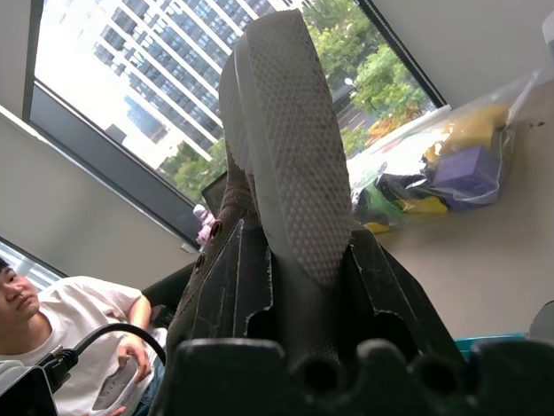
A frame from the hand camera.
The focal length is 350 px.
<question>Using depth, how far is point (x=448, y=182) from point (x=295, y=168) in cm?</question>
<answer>approximately 38.3 centimeters</answer>
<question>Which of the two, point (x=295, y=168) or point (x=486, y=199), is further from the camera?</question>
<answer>point (x=486, y=199)</answer>
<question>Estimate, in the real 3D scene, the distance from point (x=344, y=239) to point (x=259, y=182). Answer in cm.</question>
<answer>approximately 2.0 centimeters</answer>
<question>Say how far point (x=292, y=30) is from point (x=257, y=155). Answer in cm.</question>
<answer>approximately 2.9 centimeters</answer>
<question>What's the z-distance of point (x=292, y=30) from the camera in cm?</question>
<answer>approximately 7.5 centimeters</answer>
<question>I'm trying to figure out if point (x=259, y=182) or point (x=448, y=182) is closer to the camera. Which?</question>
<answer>point (x=259, y=182)</answer>
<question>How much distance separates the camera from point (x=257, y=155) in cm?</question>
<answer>approximately 7.0 centimeters</answer>
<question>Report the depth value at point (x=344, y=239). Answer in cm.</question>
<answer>approximately 6.9 centimeters</answer>
